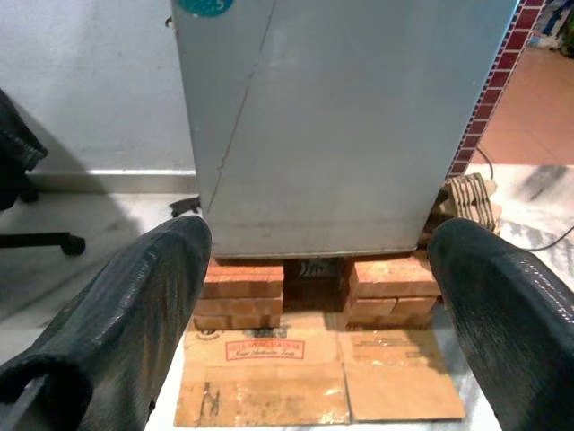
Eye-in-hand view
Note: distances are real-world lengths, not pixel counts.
The Euclidean distance from point (x=178, y=262) to point (x=116, y=57) measures 100 centimetres.
The z-distance from the camera to point (x=116, y=57) is 91 centimetres.
Of point (x=343, y=90) and point (x=397, y=346), the one nearer the lens is point (x=343, y=90).
The distance from the camera to point (x=245, y=284) is 74 centimetres.
Of point (x=178, y=262) and point (x=325, y=329), the one in front from the camera's view is point (x=178, y=262).
In the real scene, point (x=442, y=273) and point (x=325, y=329) are separated by 82 centimetres, point to point.
